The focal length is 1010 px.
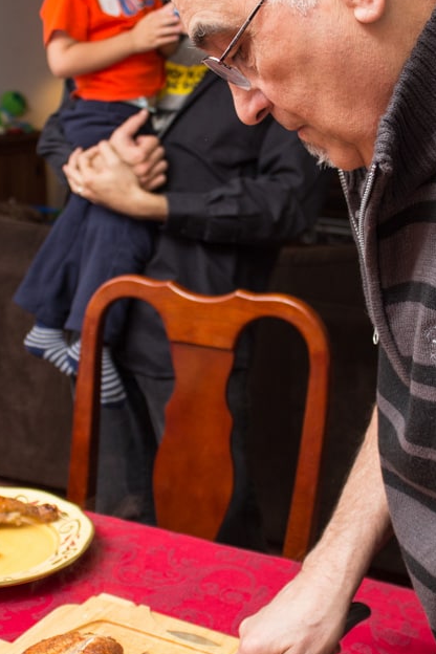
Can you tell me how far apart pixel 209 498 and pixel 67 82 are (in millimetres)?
1340

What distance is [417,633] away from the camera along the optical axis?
122 cm

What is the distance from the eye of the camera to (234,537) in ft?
6.93

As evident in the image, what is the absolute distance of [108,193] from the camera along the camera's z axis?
2.21m

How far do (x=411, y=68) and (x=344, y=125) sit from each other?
10 centimetres

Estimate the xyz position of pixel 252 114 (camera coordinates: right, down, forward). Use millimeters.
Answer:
(36, -226, 1081)

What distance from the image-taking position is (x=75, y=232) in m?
2.39

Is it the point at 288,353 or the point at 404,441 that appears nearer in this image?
the point at 404,441

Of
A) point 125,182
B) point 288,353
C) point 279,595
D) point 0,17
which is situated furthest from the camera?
point 0,17

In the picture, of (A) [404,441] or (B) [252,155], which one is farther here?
(B) [252,155]

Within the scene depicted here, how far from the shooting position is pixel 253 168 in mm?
2269

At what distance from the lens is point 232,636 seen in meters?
1.16

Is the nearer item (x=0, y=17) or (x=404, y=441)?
(x=404, y=441)

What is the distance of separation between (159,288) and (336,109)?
2.78 ft

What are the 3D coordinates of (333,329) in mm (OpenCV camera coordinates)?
(325, 8, 2852)

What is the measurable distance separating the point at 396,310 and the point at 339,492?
2085 millimetres

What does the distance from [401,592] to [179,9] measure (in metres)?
0.78

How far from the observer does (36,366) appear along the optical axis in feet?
11.1

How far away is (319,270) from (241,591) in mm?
1992

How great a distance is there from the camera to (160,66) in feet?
8.00

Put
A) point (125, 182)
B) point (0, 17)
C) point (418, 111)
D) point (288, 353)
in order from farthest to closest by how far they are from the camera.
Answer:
point (0, 17) → point (288, 353) → point (125, 182) → point (418, 111)

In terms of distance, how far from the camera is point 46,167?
812cm

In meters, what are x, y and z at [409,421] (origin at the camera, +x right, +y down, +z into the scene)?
(0.19, 0.09, 1.00)
